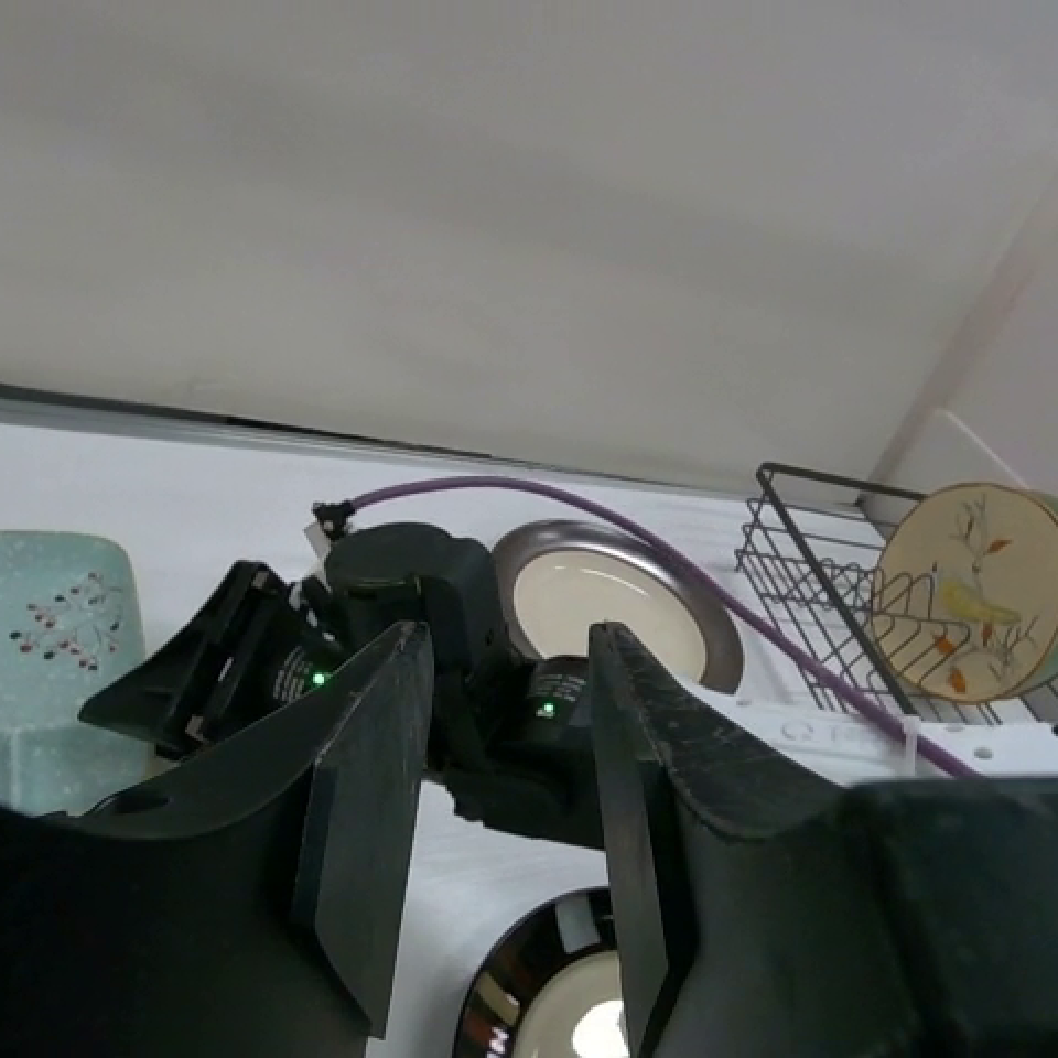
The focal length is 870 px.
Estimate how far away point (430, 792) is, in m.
0.53
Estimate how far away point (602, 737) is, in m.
0.13
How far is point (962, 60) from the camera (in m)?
0.75
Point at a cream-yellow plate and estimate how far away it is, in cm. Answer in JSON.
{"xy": [990, 574], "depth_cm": 74.5}
